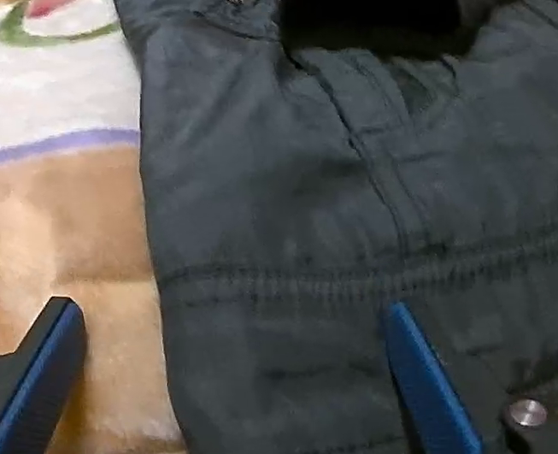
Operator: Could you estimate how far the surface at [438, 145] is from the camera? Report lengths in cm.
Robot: Approx. 15.4 cm
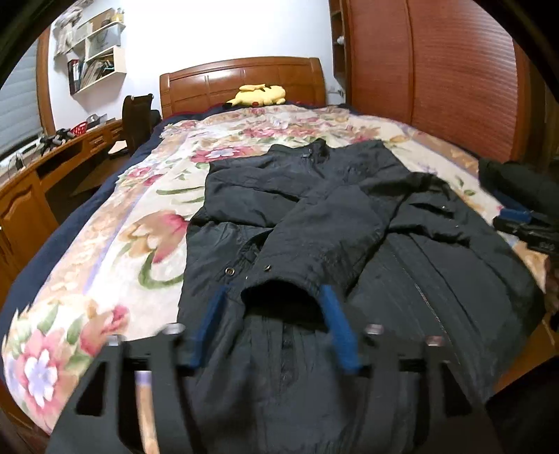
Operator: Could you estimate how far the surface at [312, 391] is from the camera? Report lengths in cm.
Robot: Approx. 11.8 cm
